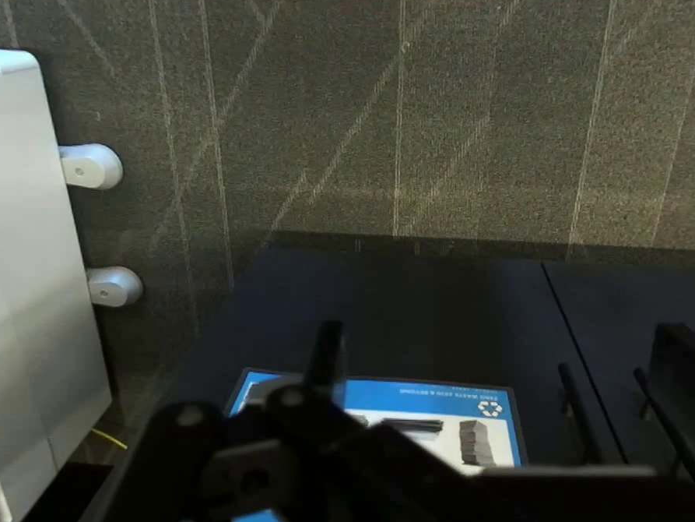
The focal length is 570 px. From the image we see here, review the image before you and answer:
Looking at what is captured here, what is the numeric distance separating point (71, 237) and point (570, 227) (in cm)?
86.2

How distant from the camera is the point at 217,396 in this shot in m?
0.591

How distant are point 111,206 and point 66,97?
190mm

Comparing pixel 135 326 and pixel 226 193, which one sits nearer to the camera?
pixel 226 193

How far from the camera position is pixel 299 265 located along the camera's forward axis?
0.875 m

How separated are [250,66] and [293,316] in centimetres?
42.8

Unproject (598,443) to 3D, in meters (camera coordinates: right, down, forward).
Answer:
(0.234, 0.170, 0.516)

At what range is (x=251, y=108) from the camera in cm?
94.4

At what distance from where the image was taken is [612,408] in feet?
1.857

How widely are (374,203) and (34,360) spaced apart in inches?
23.54

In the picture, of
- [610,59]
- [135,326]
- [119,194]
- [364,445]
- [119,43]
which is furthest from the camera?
[135,326]

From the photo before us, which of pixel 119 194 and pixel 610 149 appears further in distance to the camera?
pixel 119 194

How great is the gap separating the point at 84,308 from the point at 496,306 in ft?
2.463

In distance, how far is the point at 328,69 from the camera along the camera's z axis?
90.2 cm

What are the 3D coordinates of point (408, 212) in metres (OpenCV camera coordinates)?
(0.105, -0.084, 0.979)

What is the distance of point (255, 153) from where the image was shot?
974 mm

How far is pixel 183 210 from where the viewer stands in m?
1.035

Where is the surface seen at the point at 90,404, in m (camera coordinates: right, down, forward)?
(-0.483, 0.272, 1.125)

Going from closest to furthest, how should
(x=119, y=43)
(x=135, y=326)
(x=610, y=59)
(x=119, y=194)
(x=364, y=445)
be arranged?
(x=364, y=445), (x=610, y=59), (x=119, y=43), (x=119, y=194), (x=135, y=326)

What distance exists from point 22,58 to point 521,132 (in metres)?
0.772

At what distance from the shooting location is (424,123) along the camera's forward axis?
3.002 ft

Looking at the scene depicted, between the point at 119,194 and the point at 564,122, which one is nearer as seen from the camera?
the point at 564,122

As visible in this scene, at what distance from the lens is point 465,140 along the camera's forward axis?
915 mm
